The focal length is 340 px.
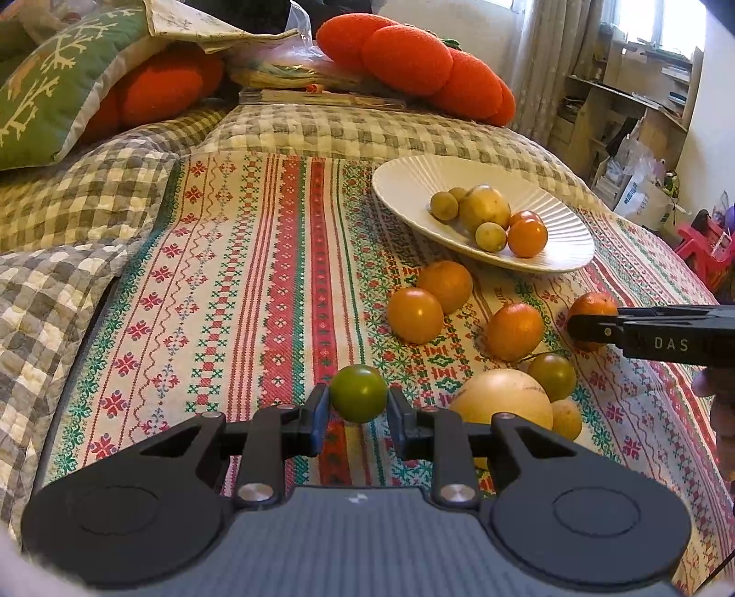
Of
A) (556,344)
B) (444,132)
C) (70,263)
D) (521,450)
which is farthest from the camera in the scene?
(444,132)

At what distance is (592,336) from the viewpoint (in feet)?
0.594

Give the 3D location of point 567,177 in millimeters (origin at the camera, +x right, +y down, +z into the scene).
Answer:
(310, -201, 407)

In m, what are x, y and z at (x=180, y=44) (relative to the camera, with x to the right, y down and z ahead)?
(-0.266, -0.405, 0.341)

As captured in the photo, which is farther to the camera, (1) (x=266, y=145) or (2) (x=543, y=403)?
(1) (x=266, y=145)

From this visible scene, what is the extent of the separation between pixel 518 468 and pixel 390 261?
0.214 m

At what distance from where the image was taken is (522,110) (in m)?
1.769

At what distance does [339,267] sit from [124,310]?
169mm

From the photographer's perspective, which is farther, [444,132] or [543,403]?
[444,132]

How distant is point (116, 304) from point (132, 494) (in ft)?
0.691

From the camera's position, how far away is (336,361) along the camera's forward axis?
19.7 centimetres

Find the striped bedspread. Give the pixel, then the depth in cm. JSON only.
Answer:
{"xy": [257, 285], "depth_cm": 23.8}

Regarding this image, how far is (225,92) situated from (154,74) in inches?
9.29

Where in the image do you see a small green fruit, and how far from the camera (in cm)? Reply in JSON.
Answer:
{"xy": [359, 393], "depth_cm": 14.5}

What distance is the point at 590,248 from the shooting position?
0.250 m

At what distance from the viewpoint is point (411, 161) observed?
0.337m

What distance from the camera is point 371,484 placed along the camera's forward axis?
145mm

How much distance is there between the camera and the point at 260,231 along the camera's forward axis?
290mm

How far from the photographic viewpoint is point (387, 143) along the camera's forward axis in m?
0.352

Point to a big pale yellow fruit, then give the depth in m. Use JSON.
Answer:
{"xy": [500, 397], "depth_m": 0.142}
